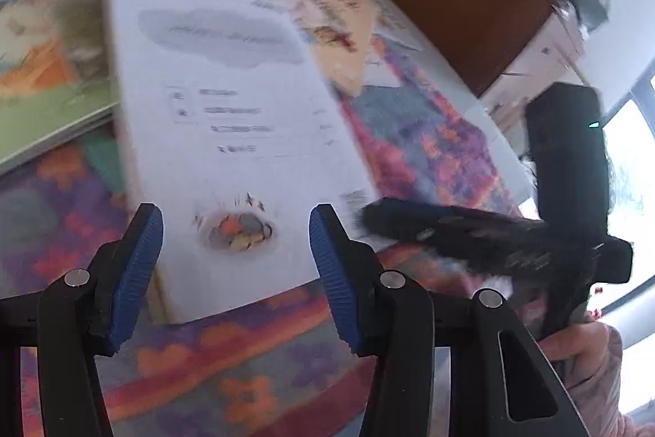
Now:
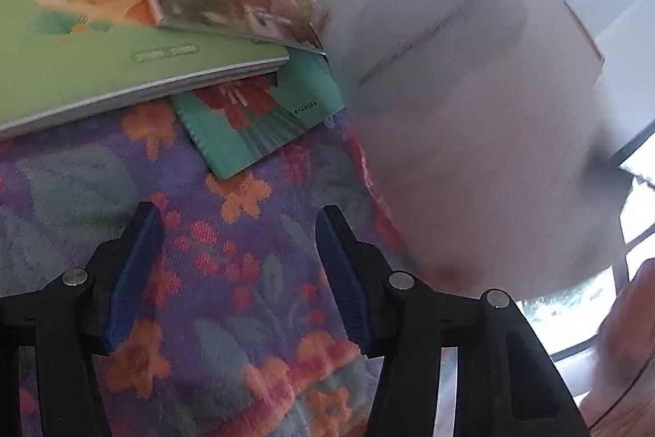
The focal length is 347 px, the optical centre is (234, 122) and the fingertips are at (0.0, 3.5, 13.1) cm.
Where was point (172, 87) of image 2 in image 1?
[68, 133]
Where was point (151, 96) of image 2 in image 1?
[57, 142]
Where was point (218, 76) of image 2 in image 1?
[104, 115]
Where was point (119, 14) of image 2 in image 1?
[26, 87]
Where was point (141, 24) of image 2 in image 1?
[45, 90]
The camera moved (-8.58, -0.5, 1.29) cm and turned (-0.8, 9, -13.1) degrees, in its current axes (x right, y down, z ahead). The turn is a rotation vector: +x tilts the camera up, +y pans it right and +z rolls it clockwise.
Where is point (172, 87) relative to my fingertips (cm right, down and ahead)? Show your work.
In image 1: (68, 133)
Lens distortion: too large to triangulate
Depth by eye ≈ 14.1 cm
Right of the camera = (x - centre x) * depth / focal length = (172 - 234) * 14.1 / 347 = -2.5 cm
Down from the camera = (y - centre y) * depth / focal length = (87 - 122) * 14.1 / 347 = -1.4 cm
From the fingertips = (right, down, depth) - fingertips = (-2.5, -1.4, 14.1) - (0.0, 3.5, 13.1) = (-2.5, -4.9, 1.0) cm
Would closing now pinch that exact spot? no
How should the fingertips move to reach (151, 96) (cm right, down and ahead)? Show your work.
In image 1: (57, 142)
Lens distortion: too large to triangulate
Depth by eye ≈ 13.6 cm
Right of the camera = (x - centre x) * depth / focal length = (151 - 234) * 13.6 / 347 = -3.3 cm
Down from the camera = (y - centre y) * depth / focal length = (96 - 122) * 13.6 / 347 = -1.0 cm
From the fingertips = (right, down, depth) - fingertips = (-3.3, -1.0, 13.6) - (0.0, 3.5, 13.1) = (-3.3, -4.5, 0.5) cm
Would closing now pinch that exact spot? no
